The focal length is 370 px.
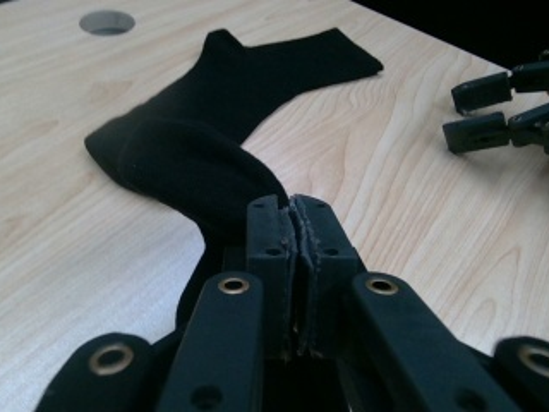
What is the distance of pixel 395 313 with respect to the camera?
6.5 centimetres

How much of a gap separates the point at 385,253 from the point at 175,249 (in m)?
0.122

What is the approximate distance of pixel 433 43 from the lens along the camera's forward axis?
0.411m

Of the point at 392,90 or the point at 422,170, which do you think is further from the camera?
the point at 392,90

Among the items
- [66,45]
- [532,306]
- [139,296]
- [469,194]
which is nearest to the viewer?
[139,296]

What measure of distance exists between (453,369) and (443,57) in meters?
0.411

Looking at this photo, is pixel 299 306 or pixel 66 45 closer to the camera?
pixel 299 306

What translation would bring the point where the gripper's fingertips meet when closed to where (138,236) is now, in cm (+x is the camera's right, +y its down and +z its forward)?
(-7.8, 0.9, 9.0)

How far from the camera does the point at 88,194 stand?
0.215 m

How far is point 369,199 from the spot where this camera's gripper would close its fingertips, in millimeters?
149

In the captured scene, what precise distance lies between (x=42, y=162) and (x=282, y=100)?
0.596 feet

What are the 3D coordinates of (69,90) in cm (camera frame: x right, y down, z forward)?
(-15.6, -8.8, 27.2)

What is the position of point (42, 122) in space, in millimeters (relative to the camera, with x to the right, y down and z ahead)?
(-161, -58, 246)

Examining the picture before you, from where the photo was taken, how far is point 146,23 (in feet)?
1.151

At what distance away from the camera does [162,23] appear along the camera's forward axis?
0.355 m

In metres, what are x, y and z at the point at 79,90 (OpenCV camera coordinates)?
(-0.149, -0.088, 0.273)

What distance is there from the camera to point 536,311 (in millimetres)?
215

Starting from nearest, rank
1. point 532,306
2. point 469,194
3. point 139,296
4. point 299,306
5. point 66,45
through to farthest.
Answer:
point 299,306 → point 139,296 → point 532,306 → point 469,194 → point 66,45

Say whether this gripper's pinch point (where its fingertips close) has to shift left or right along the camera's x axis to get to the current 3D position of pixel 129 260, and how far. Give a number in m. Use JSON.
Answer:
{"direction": "left", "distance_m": 0.079}

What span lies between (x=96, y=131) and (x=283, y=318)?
0.691 feet

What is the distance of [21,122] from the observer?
243 mm

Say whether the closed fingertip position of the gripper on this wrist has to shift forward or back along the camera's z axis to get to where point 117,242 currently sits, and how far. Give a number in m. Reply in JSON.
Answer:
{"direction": "forward", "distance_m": 0.086}

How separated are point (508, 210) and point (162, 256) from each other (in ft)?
0.760

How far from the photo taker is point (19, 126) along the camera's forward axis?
240 mm

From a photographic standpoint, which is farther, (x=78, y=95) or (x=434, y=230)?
(x=78, y=95)

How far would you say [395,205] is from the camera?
9.85 inches

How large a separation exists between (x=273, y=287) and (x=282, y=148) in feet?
0.646
